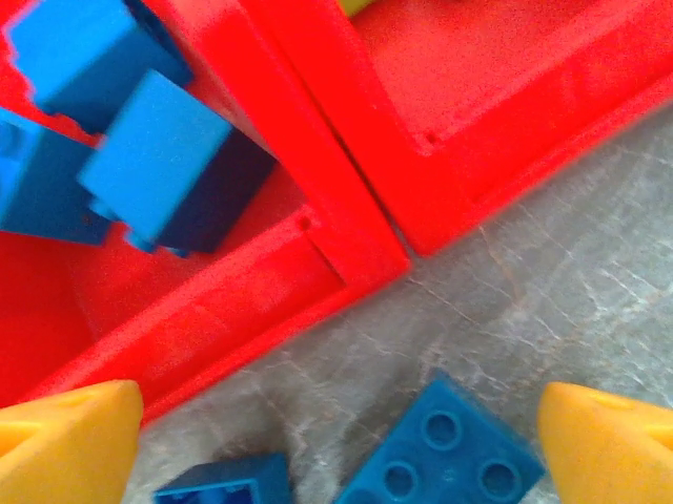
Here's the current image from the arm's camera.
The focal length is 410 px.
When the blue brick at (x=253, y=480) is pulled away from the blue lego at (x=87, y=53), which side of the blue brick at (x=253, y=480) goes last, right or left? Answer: Left.
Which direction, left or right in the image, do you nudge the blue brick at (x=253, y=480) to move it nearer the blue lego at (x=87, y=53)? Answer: Left.
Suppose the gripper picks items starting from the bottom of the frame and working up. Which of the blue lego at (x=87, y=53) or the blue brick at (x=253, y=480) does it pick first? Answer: The blue brick.
